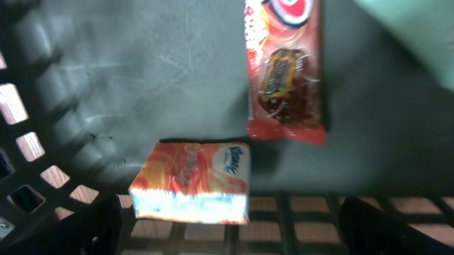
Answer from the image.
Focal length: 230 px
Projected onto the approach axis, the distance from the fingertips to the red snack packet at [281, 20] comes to 2.7 inches.
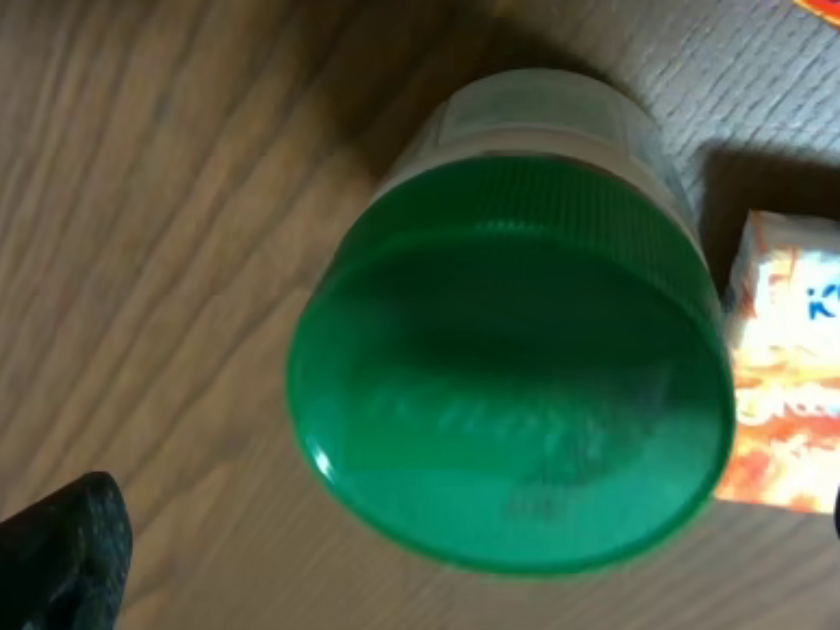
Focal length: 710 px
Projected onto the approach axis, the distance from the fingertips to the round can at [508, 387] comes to 0.4 inches.
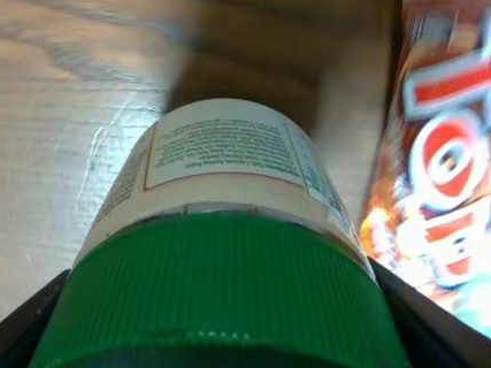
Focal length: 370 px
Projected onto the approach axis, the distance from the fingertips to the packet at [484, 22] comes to 1.5 inches.
